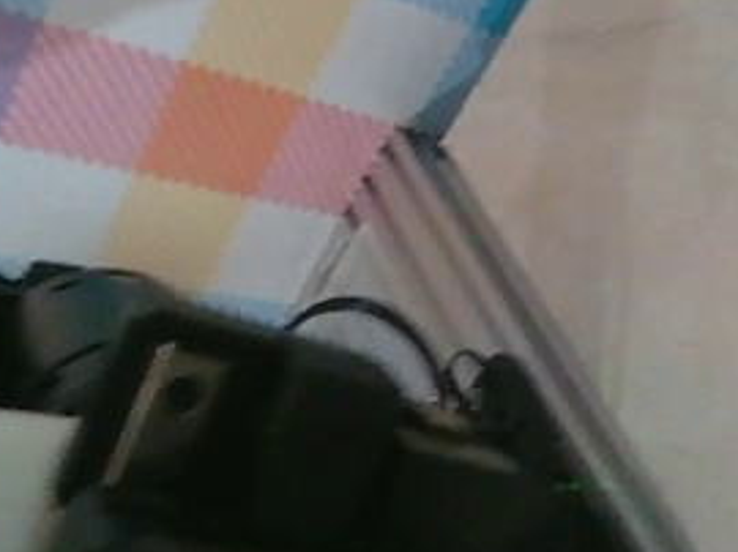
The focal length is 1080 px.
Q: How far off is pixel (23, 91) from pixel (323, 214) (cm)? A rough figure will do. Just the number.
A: 23
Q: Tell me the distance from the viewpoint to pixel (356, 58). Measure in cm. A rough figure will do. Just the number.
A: 71
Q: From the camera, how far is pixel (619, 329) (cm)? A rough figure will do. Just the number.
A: 54
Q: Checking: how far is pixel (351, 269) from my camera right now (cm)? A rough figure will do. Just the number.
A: 78
